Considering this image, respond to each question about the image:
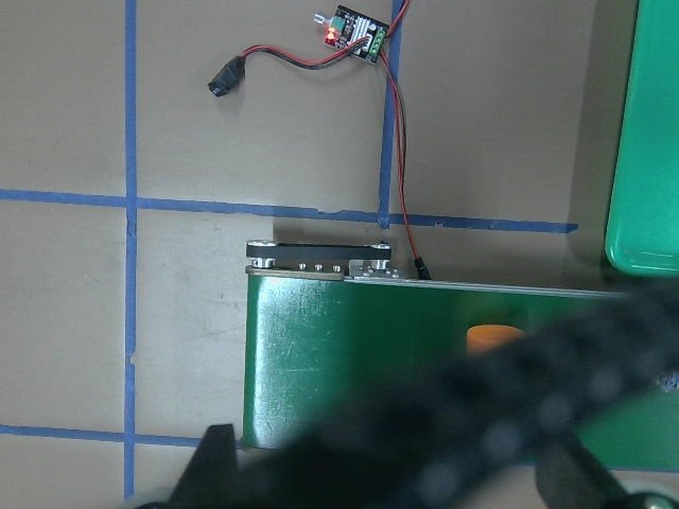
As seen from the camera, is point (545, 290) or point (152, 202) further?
point (152, 202)

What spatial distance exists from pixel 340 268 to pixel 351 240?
0.219ft

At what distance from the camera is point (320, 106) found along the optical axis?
1.490 feet

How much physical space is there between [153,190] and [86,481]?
31.1 centimetres

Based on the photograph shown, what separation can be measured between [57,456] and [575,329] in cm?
53.7

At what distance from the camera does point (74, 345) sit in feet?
1.60

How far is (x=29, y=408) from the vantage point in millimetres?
497

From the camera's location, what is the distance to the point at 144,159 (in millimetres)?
462

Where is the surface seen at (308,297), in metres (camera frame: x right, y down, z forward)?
(-0.028, 0.034, 0.406)

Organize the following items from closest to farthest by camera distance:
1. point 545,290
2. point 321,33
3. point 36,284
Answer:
1. point 545,290
2. point 321,33
3. point 36,284

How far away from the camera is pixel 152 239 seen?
47.2cm

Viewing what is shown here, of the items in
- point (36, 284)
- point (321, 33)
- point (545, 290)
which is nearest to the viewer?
point (545, 290)

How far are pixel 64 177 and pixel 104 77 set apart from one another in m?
0.10

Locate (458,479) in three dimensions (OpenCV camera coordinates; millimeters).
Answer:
(29, 56, 123)

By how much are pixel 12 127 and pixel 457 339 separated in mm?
451

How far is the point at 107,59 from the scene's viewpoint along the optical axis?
450mm

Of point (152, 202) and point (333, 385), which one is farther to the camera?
point (152, 202)

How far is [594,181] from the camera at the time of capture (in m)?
0.46

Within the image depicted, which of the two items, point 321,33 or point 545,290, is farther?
point 321,33

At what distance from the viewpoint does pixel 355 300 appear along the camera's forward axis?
40.6 cm

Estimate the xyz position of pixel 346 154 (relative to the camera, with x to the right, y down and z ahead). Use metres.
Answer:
(0.004, -0.096, 0.460)

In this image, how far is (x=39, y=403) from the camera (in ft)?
1.63

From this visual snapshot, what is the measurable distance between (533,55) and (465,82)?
0.214 ft
